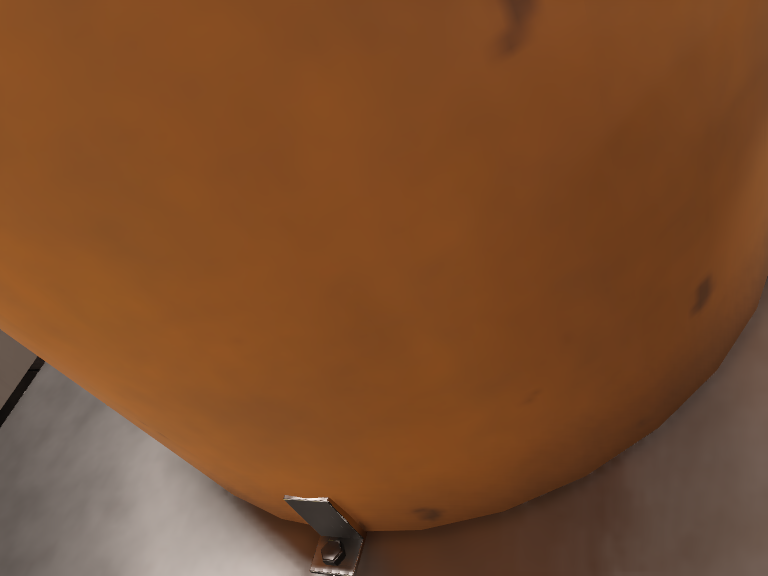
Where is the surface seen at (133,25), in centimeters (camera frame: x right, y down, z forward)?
(-3.7, -3.9, 10.4)

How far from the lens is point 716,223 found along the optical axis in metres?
0.19

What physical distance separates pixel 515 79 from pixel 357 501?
0.494ft

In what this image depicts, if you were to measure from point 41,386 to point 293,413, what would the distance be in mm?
275

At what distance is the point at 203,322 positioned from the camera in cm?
15.5

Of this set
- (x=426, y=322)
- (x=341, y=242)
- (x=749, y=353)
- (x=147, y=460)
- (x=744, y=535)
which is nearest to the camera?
(x=341, y=242)

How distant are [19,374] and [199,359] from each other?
1.86 m

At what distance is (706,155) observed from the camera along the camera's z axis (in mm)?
170

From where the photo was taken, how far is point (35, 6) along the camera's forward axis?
0.10m

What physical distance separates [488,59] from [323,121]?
1.22 inches

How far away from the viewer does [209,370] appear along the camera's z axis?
6.77 inches

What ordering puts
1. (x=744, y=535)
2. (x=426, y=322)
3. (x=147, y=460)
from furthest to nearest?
(x=147, y=460) > (x=744, y=535) > (x=426, y=322)

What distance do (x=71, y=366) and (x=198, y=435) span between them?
4.2 cm

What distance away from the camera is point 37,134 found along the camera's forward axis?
117 mm

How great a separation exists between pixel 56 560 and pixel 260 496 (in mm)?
118

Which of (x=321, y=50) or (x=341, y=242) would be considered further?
(x=341, y=242)

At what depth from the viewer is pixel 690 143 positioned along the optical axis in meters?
0.16

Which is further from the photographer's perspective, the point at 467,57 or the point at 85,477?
the point at 85,477

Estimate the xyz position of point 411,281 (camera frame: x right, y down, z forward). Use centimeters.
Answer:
(0.6, -0.1, 15.1)

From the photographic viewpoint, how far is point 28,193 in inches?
5.08

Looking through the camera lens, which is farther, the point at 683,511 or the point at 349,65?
the point at 683,511

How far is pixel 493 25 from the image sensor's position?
0.390ft

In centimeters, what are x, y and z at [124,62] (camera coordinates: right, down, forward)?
(-4.0, -3.5, 10.8)
